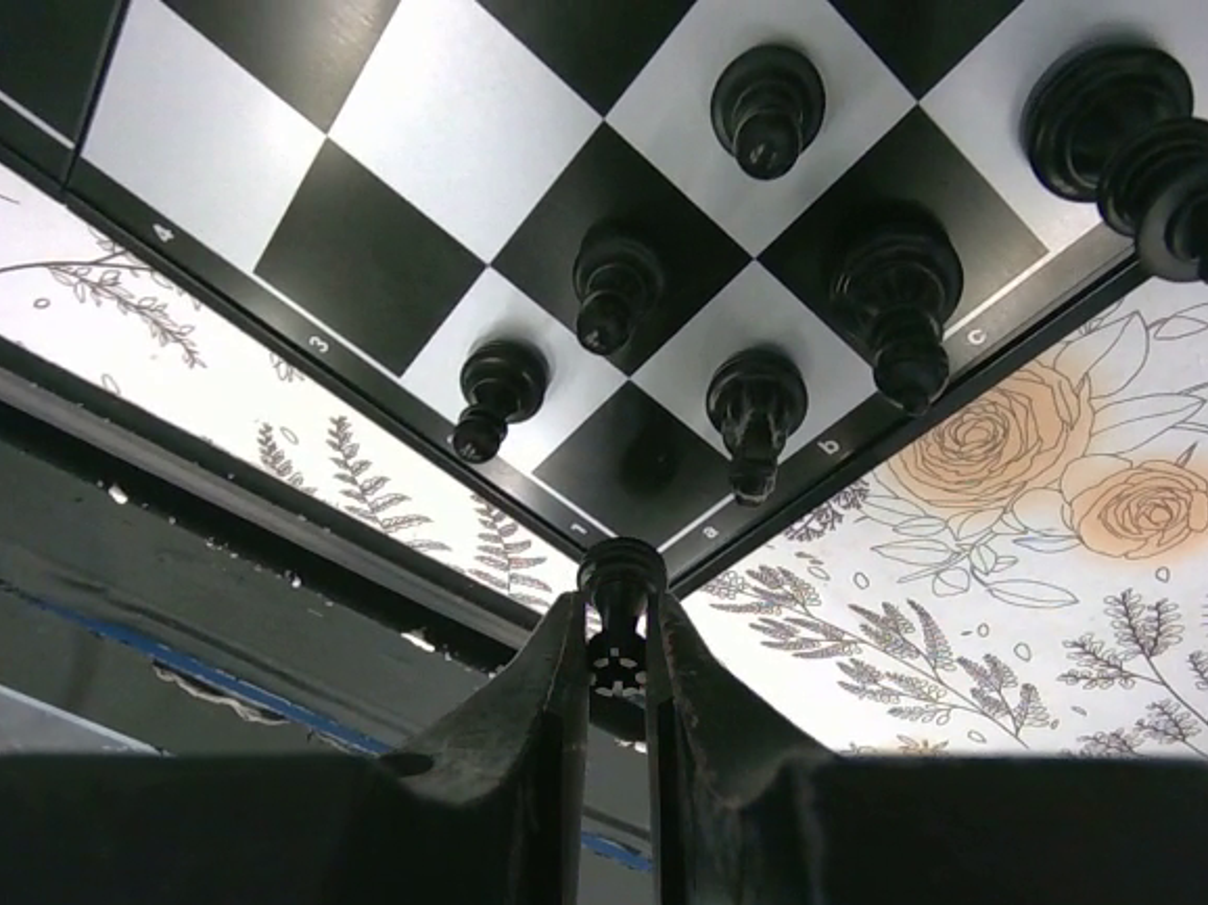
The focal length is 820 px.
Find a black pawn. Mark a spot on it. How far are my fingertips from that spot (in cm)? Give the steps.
Where the fingertips would meet: at (613, 617), depth ~ 14.9 cm
Black pawn: at (504, 375), depth ~ 14.5 cm
Forward = object depth - fingertip depth = 14.5 - 14.9 = -0.4 cm
Right of the fingertips ~ -1.9 cm
Down from the fingertips ~ -4.3 cm
Straight-line distance = sqrt(forward**2 + right**2 + down**2) = sqrt((-0.4)**2 + (-1.9)**2 + (-4.3)**2) = 4.7 cm
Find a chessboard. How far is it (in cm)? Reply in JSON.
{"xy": [379, 176], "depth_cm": 13.1}
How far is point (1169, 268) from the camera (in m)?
0.09
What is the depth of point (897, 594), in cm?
19.7
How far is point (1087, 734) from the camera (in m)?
0.22
